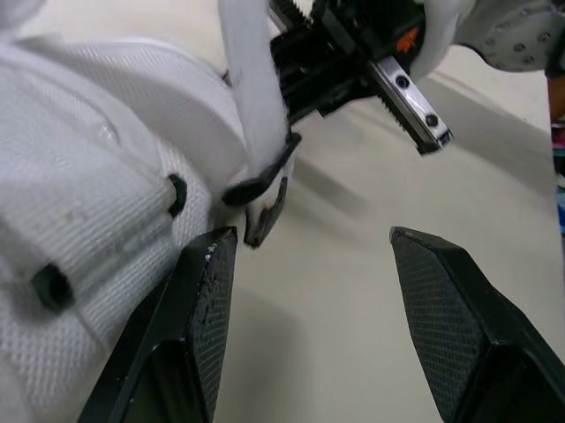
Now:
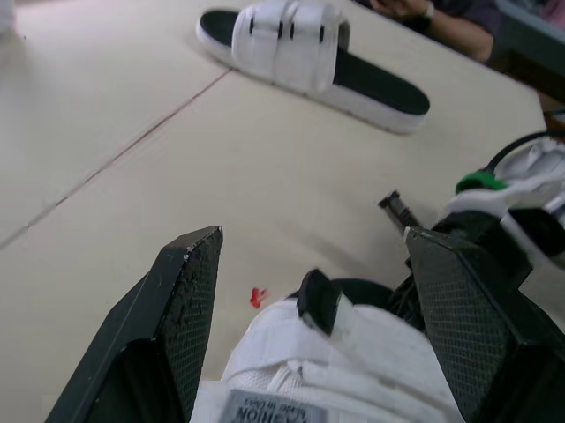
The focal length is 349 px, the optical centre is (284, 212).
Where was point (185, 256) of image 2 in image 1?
on the gripper
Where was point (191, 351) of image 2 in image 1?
on the gripper
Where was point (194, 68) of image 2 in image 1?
out of view
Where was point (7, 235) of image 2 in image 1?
out of view
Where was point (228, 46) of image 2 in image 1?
out of view
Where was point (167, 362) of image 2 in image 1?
on the gripper
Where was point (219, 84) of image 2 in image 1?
out of view
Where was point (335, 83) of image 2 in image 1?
out of view
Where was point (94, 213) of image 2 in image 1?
out of view
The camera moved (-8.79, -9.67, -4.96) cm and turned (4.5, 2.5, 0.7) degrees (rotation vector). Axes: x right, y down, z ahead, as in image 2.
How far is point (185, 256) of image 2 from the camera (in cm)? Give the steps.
Same point in image 1: it moves with the camera, so can't triangulate
Depth by eye ≈ 7.2 cm
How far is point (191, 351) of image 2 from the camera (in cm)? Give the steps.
Same point in image 1: it moves with the camera, so can't triangulate
Depth by eye ≈ 7.2 cm
